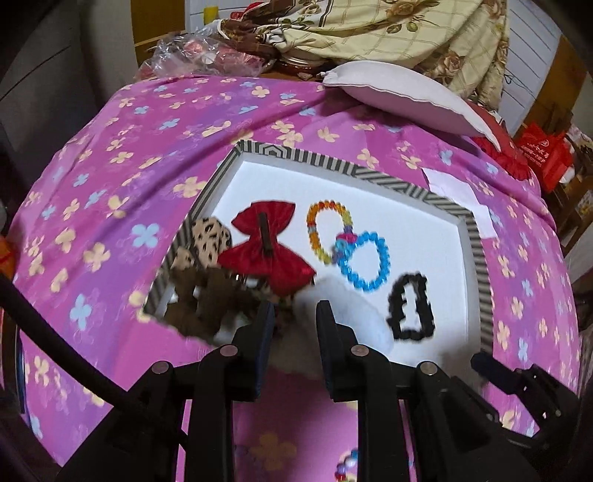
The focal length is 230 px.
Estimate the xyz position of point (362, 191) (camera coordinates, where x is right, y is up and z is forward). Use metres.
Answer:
(0.084, 0.074, 0.279)

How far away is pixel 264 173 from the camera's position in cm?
27.6

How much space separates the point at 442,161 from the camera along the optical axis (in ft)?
1.182

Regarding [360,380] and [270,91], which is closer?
[360,380]

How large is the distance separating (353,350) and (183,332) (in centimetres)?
11.6

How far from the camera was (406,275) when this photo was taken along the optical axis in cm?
21.8

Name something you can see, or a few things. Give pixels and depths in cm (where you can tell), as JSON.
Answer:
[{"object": "leopard scrunchie", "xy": [209, 237], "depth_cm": 19.5}, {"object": "red bow", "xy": [267, 245], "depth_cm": 19.6}, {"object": "rainbow bead bracelet", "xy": [315, 223]}, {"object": "black scrunchie", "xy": [395, 312], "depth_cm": 19.9}, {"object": "blue bead bracelet", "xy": [386, 260]}, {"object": "white scrunchie", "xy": [345, 308], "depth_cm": 16.5}]

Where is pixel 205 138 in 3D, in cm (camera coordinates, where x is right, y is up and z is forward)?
(-13.0, 15.7, 27.7)

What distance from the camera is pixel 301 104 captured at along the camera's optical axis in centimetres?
37.2

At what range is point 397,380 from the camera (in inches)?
2.58

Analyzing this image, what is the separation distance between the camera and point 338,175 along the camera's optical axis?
10.65 inches

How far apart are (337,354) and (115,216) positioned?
0.284m

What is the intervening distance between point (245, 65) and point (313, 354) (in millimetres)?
745

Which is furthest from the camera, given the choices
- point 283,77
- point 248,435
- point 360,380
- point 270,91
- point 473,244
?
point 283,77

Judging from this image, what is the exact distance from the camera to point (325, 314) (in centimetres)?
10.7

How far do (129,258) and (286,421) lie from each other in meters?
0.227

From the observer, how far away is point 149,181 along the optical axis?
237mm

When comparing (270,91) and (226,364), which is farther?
(270,91)
